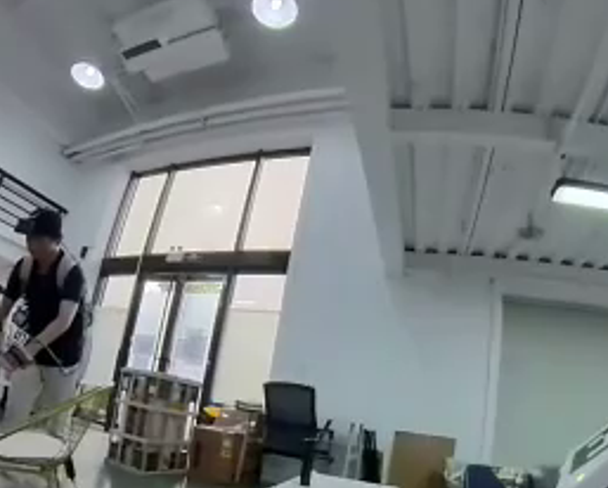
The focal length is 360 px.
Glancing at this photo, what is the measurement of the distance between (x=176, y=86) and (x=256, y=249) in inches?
126.41

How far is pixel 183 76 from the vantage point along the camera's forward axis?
5719 millimetres

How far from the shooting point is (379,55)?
179.7 centimetres

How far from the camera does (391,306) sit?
3.69 metres

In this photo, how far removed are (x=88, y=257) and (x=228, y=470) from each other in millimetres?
4413

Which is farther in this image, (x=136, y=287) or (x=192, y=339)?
(x=136, y=287)

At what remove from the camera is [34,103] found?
551.1 cm

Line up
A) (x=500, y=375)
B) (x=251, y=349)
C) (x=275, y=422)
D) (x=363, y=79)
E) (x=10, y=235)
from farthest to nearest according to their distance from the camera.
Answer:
(x=10, y=235) > (x=251, y=349) > (x=500, y=375) > (x=275, y=422) > (x=363, y=79)

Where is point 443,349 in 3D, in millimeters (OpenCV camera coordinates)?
(1419, 1003, 3344)

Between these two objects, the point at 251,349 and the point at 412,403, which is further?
the point at 251,349

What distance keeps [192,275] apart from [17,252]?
3.03 meters

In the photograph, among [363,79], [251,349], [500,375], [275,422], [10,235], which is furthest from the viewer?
[10,235]

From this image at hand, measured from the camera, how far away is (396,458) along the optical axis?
2.89 metres

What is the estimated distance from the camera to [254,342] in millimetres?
4272

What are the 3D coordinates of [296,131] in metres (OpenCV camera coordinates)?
(-0.104, -1.610, 5.330)

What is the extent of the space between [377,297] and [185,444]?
97.29 inches

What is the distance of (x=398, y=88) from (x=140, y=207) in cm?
510.8

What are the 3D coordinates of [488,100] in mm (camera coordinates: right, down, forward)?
(1045, -896, 2032)

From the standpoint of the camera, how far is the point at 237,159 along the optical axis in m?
5.86

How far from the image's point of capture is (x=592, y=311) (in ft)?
10.52

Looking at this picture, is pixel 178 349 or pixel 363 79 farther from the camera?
pixel 178 349

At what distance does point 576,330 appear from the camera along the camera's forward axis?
124.29 inches

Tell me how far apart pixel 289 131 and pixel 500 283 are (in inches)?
137.93
